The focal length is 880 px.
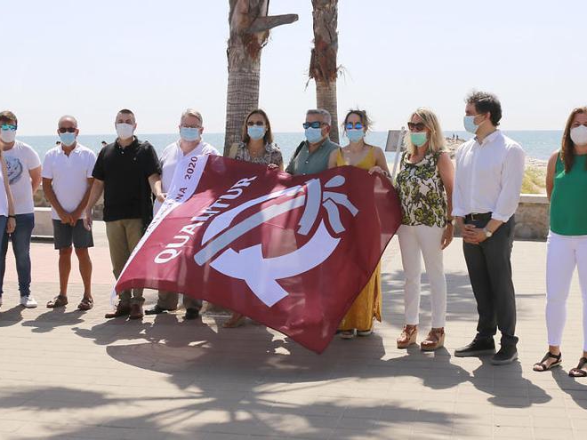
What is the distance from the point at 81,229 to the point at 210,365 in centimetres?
293

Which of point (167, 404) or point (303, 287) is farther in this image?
point (303, 287)

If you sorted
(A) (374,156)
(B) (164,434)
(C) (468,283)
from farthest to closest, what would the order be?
(C) (468,283) → (A) (374,156) → (B) (164,434)

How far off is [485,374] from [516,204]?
1289mm

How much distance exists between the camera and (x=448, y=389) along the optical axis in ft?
20.1

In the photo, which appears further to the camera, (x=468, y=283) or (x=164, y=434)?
(x=468, y=283)

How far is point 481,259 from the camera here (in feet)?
22.8

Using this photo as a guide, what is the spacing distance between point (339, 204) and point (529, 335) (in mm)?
2193

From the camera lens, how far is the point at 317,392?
608 cm

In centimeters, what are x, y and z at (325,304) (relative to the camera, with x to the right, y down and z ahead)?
(24, 65, 675)

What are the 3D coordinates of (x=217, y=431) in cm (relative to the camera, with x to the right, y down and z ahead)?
(-45, 125, 520)

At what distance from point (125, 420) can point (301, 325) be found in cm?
164

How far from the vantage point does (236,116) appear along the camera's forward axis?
10.3 m

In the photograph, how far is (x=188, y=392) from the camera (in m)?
6.10

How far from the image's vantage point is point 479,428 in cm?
527

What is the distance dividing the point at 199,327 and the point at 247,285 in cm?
169

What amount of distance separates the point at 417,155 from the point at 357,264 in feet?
3.39

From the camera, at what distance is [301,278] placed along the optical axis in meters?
6.89

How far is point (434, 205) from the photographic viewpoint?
7.17 meters

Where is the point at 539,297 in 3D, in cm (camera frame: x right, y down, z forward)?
(280, 88, 1012)

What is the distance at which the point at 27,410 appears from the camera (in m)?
5.65

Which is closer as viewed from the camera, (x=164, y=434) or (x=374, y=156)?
(x=164, y=434)

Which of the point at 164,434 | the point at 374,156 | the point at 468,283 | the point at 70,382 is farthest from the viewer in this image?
the point at 468,283
